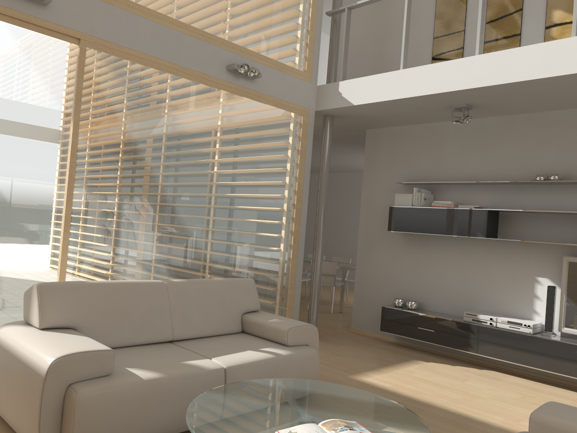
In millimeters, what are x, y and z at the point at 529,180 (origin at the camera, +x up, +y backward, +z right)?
(372, -5194, 2510)

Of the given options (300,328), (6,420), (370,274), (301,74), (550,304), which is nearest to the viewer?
(6,420)

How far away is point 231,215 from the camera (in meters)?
5.08

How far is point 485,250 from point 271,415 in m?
3.80

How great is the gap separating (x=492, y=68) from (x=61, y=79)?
3.62m

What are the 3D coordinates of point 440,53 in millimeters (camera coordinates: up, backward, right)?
(1965, -6019, 1829)

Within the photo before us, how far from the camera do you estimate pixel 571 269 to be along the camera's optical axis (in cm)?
478

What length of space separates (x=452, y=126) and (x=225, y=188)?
110 inches

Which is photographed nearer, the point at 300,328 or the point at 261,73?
the point at 300,328

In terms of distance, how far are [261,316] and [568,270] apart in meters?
3.02

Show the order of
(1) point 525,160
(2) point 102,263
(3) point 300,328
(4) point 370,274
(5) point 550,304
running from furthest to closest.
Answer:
(4) point 370,274 → (1) point 525,160 → (5) point 550,304 → (2) point 102,263 → (3) point 300,328

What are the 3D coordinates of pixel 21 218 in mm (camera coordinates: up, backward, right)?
(-15, -3701, -1976)

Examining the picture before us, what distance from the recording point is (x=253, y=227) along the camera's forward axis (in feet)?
17.4

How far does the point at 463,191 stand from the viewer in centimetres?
569

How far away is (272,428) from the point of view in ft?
7.58

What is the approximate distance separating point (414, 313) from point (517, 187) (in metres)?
1.77

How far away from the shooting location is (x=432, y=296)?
587 cm

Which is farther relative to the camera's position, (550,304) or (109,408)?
(550,304)

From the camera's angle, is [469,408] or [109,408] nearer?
[109,408]

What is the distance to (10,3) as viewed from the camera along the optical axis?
3.56 metres

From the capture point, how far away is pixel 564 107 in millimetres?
4947

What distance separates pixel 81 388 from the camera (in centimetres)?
252

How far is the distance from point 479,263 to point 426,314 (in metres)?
0.81
